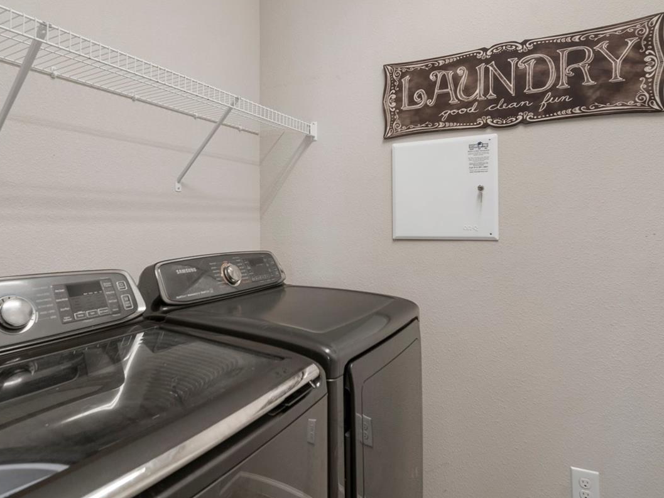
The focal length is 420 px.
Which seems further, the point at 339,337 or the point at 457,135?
the point at 457,135

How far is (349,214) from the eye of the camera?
1.89 metres

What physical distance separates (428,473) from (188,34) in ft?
6.64

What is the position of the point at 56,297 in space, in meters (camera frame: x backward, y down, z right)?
(-0.96, 0.11, -0.66)

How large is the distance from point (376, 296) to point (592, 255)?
0.74 metres

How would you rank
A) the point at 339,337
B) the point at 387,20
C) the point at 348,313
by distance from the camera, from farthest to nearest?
the point at 387,20
the point at 348,313
the point at 339,337

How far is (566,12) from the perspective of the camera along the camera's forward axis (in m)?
1.47

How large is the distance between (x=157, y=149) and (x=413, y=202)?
1.02 m

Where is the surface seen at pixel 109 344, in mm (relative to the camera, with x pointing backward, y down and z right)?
(-959, 221, -522)

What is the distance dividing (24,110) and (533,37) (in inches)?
66.1

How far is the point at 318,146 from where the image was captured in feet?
6.33

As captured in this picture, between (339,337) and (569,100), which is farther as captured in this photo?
(569,100)

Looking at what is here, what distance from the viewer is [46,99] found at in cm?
112

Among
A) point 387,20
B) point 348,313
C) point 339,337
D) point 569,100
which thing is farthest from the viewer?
point 387,20

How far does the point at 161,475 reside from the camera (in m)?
0.53

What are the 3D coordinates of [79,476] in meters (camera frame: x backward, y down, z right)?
(-0.46, 0.25, -0.28)

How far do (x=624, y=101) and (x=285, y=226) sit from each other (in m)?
1.40

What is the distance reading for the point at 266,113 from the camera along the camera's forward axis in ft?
5.81

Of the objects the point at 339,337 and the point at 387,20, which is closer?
the point at 339,337

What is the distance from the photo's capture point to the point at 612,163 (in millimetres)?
1444

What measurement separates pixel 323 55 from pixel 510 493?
1942mm

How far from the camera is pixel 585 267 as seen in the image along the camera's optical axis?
1502 mm

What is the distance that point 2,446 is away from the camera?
1.67 feet
